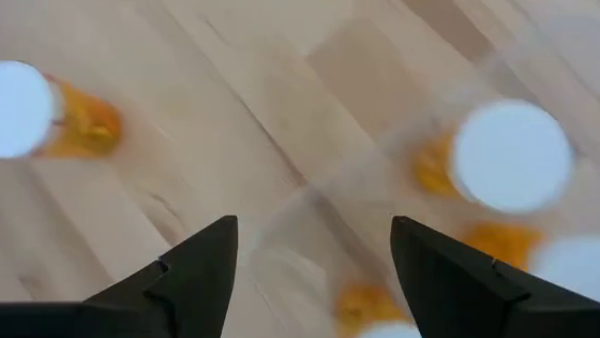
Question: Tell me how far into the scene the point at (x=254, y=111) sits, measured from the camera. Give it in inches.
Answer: 8 in.

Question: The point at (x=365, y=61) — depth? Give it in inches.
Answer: 8 in.

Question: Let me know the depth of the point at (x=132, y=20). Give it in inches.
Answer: 9 in.

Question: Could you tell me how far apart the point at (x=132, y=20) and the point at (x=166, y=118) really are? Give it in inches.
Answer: 3 in.

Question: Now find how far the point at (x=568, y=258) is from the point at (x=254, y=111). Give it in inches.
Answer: 7 in.

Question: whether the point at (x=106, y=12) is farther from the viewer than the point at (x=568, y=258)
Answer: Yep.

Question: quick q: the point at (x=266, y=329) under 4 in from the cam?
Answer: Nope.

